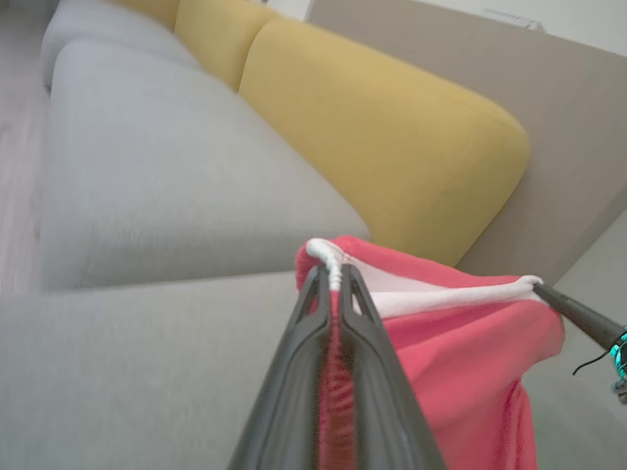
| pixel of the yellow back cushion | <385, 144> |
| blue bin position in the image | Not in the image |
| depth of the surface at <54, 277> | 423 mm |
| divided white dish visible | No |
